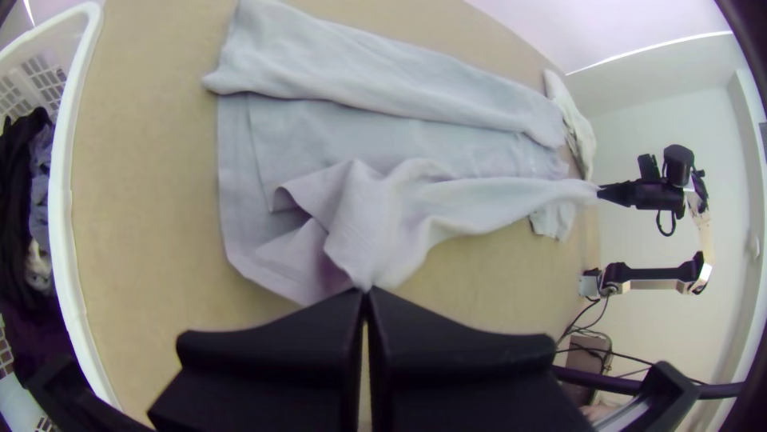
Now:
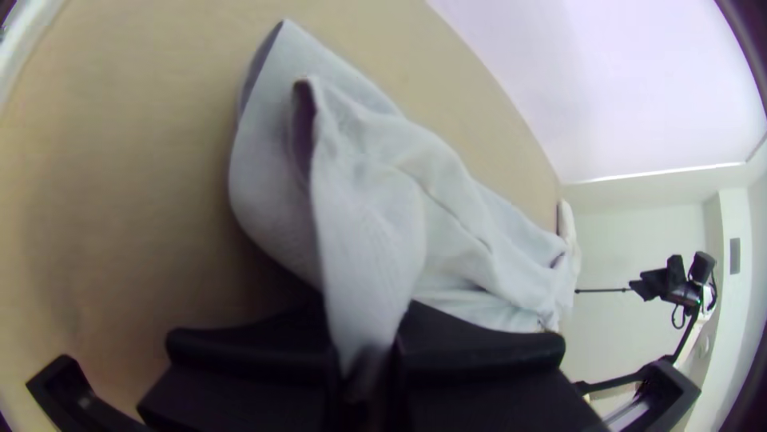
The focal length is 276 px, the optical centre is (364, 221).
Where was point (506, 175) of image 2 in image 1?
[417, 30]
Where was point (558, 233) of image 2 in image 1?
[546, 95]
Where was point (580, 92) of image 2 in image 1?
out of view
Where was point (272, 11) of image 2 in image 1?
out of view
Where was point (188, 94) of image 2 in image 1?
[168, 33]
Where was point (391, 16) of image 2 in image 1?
out of view
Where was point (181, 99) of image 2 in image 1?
[166, 35]
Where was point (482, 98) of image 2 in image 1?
out of view
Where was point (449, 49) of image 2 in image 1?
out of view
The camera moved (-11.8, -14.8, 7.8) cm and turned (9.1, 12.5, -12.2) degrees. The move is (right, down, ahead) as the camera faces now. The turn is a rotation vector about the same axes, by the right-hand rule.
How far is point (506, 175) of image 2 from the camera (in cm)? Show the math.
Match in image 1: (417, 30)
Lens distortion: too large to triangulate
Depth by eye: about 29.4 cm
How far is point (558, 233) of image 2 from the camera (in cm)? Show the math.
Match in image 1: (546, 95)
Lens distortion: too large to triangulate
Depth by eye: about 56.6 cm
